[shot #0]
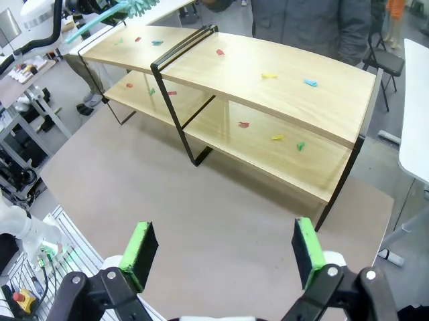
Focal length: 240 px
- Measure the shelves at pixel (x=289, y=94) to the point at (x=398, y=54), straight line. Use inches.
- 114.4 in
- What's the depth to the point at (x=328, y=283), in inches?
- 3.0 in
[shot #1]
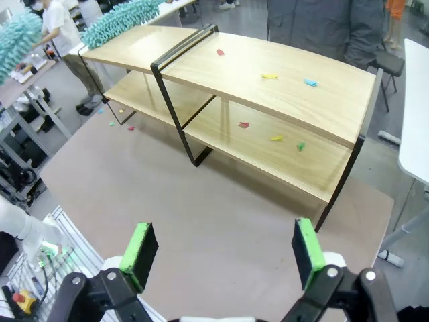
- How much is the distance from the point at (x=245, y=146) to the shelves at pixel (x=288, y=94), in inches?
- 7.8 in
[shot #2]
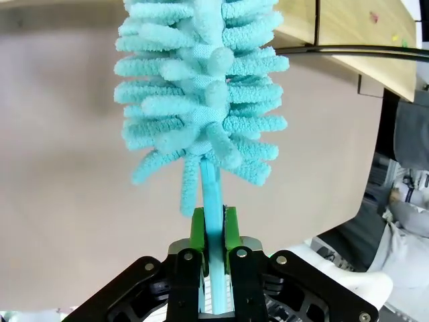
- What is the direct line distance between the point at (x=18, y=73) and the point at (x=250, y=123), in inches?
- 10.9 in
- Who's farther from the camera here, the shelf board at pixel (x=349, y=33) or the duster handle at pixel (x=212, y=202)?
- the shelf board
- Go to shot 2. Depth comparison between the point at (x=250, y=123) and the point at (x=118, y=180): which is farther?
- the point at (x=118, y=180)
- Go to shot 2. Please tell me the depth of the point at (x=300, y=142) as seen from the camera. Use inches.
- 18.4 in
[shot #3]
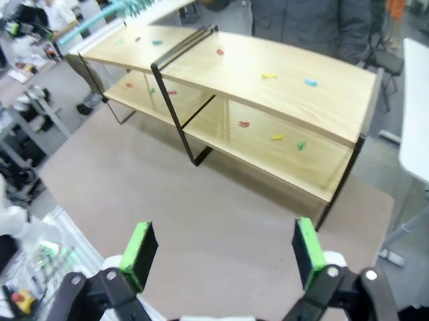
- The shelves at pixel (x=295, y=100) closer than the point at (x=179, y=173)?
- yes
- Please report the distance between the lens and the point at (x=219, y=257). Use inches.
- 22.5 in
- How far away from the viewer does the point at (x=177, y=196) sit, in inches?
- 27.2 in
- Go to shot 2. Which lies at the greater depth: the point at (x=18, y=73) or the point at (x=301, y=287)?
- the point at (x=18, y=73)
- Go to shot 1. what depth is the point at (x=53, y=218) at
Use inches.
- 35.2 in
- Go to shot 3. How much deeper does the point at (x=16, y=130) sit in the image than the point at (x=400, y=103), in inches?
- 20.3 in
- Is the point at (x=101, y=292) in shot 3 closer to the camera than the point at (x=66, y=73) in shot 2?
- yes
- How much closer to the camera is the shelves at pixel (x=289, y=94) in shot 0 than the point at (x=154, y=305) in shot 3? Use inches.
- 5.8 in
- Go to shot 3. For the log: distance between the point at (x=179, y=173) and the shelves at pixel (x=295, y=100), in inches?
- 18.2 in
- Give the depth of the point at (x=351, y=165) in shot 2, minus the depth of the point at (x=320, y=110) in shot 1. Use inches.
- 10.4 in
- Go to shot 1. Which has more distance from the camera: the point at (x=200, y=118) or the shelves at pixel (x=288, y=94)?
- the point at (x=200, y=118)
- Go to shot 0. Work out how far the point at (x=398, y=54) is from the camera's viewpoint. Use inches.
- 80.7 in
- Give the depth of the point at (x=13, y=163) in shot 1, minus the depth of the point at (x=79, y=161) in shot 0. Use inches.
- 39.2 in
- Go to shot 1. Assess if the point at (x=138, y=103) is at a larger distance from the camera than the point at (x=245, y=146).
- yes
